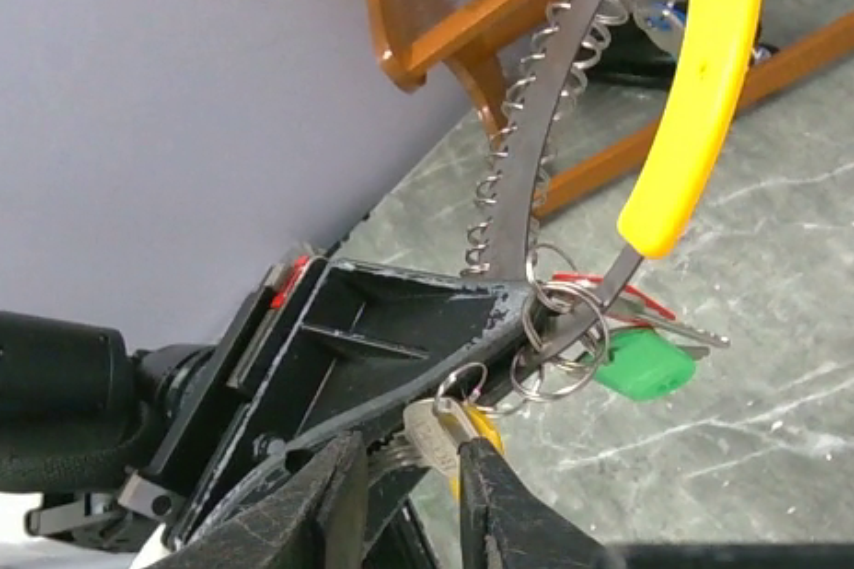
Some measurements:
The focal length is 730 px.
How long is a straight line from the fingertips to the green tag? The gap from the gripper tips to the green tag is around 2.7 inches.
